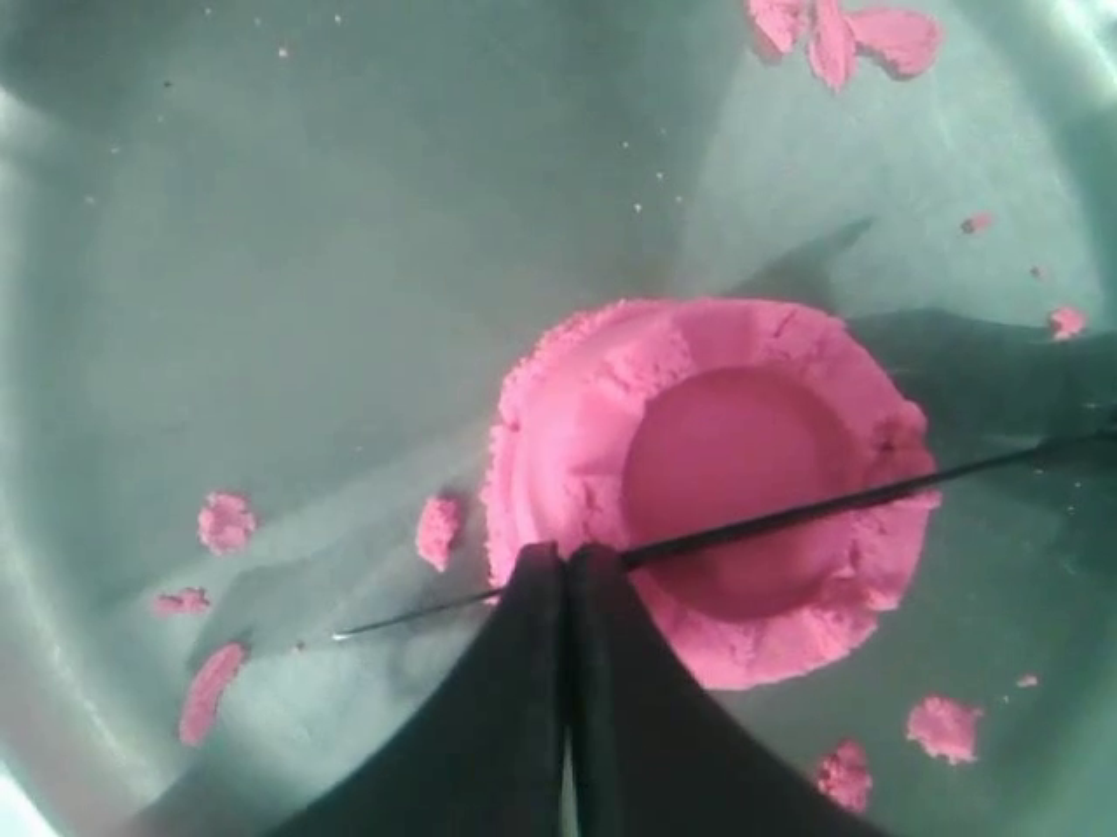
The pink dough at (945, 724) lies at roughly 17 cm from the camera.
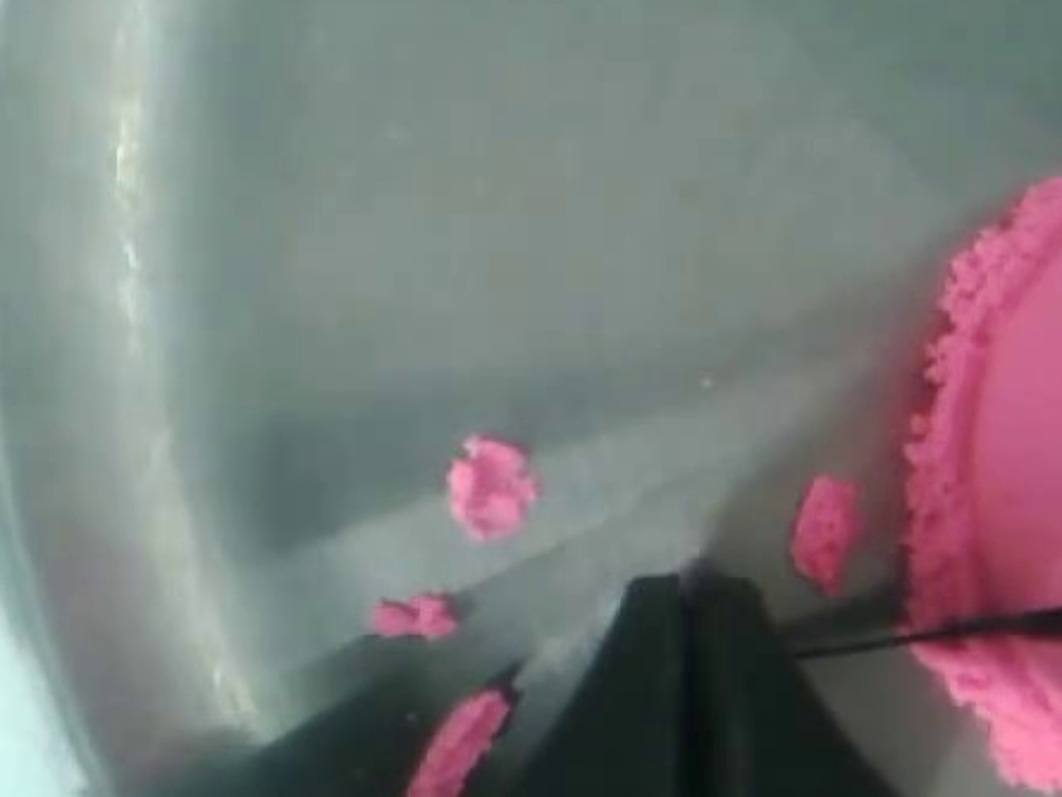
The pink dough at (826, 530) lies at roughly 12 cm from the camera.
